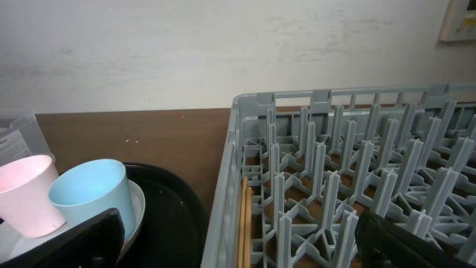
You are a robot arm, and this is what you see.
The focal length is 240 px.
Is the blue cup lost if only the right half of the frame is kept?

Yes.

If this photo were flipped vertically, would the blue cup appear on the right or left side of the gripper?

Left.

